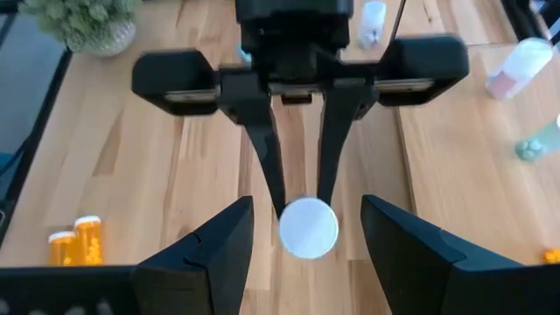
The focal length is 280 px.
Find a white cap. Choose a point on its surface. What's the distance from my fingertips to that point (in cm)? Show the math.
Where the fingertips would meet: at (313, 206), depth ≈ 10.9 cm
White cap: at (308, 224), depth ≈ 12.1 cm
Ahead = object depth - fingertip depth = 12.1 - 10.9 = 1.2 cm
Right of the fingertips ≈ -0.1 cm
Down from the fingertips ≈ 1.0 cm
Total distance = sqrt(ahead^2 + right^2 + down^2) = sqrt(1.2^2 + (-0.1)^2 + 1.0^2) = 1.6 cm
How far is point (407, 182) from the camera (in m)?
0.351
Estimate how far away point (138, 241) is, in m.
0.355
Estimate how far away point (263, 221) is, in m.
0.349
